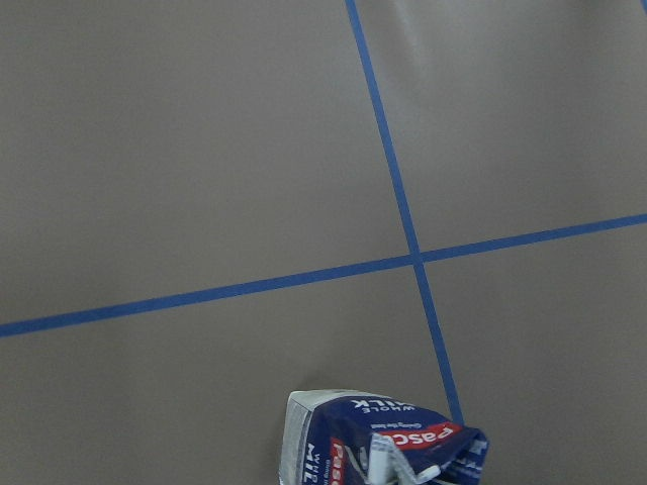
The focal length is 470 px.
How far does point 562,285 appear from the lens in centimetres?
47.0

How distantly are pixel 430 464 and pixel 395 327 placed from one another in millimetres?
211

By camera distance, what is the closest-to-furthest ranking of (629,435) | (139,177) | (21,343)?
(21,343)
(139,177)
(629,435)

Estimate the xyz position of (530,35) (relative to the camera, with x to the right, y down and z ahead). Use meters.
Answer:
(0.240, -0.244, 0.547)

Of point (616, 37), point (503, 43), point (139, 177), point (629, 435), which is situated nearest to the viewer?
point (139, 177)

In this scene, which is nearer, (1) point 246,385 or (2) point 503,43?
(1) point 246,385

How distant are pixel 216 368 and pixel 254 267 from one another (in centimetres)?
9.0

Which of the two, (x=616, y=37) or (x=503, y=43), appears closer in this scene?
(x=503, y=43)

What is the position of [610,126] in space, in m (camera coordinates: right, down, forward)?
(0.327, -0.135, 0.536)

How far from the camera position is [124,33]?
443 millimetres

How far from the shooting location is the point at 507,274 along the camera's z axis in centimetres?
46.0

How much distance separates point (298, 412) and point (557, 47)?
50.6 cm

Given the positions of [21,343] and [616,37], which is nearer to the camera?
[21,343]

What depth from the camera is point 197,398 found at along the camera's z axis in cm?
37.5

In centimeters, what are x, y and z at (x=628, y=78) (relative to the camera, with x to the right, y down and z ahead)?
(36.5, -20.0, 56.1)

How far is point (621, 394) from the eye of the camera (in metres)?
0.452

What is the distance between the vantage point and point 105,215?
0.397 meters

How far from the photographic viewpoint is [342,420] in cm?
26.0

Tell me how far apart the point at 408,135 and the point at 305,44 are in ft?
0.461

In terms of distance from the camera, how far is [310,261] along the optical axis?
0.423 metres

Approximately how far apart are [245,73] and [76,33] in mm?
157

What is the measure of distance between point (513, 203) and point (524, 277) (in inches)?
3.02

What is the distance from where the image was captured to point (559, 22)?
0.561 m
